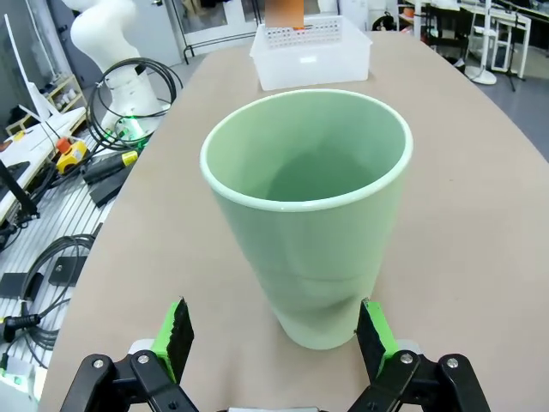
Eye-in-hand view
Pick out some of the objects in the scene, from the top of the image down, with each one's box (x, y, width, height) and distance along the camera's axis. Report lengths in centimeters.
- white plastic basket: [250, 15, 121, 75], 45.2 cm
- light green cup: [200, 89, 213, 260], 18.4 cm
- white desk: [0, 108, 85, 114], 84.7 cm

